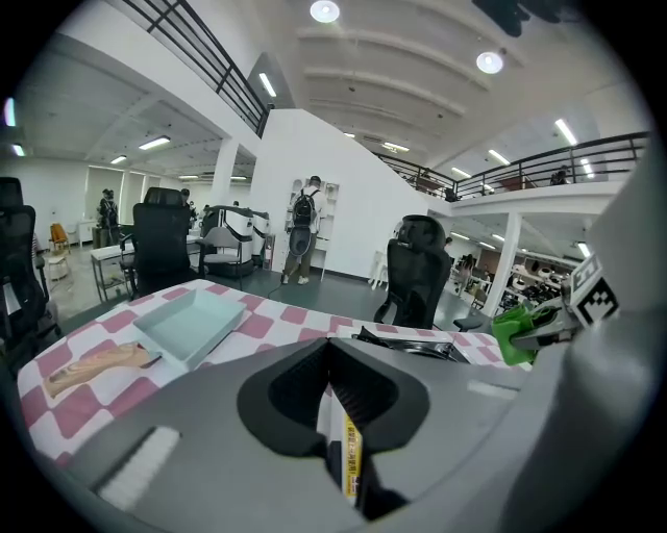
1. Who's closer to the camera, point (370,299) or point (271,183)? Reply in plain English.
Going with point (370,299).
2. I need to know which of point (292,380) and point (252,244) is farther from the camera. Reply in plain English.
Farther: point (252,244)
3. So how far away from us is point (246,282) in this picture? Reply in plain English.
Roughly 2.14 m from the viewpoint.
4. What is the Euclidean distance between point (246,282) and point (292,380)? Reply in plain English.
Around 2.40 m.
